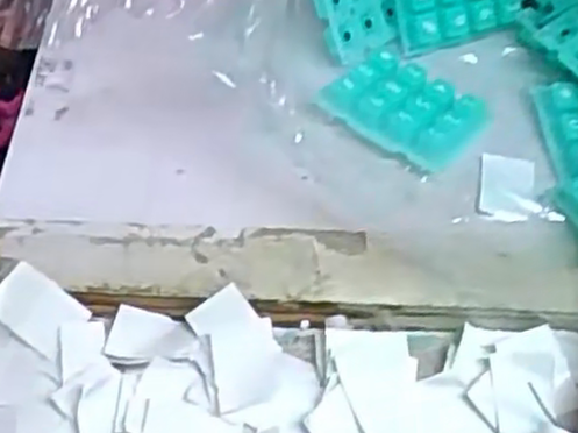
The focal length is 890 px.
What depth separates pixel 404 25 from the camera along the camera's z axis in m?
0.370

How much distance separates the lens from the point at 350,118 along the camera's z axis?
0.343 metres

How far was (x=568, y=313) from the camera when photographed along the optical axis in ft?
0.994

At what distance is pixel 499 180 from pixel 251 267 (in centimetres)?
10.1

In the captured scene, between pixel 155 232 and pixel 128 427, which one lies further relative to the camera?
pixel 155 232

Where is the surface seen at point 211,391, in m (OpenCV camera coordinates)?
(-0.025, 0.056, 0.286)

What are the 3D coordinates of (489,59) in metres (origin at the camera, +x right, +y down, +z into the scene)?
(0.086, -0.068, 0.381)

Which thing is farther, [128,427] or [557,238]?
[557,238]

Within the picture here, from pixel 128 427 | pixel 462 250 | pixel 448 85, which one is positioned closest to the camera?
pixel 128 427

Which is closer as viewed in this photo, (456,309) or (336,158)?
(456,309)

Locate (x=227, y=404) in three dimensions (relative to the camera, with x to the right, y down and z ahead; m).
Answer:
(-0.020, 0.060, 0.285)

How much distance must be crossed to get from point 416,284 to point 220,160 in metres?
0.089

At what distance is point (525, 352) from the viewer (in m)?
0.296

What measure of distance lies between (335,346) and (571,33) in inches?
6.47

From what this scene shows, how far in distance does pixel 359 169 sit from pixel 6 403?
5.79 inches

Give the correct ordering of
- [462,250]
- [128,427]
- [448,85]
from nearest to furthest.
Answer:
[128,427] → [462,250] → [448,85]

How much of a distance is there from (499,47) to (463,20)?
2.5 cm

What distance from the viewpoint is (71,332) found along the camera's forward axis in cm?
29.8

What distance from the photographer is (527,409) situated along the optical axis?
0.945ft

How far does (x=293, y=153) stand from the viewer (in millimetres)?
334

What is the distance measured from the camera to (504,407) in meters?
0.289

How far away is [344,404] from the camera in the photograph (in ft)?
0.936
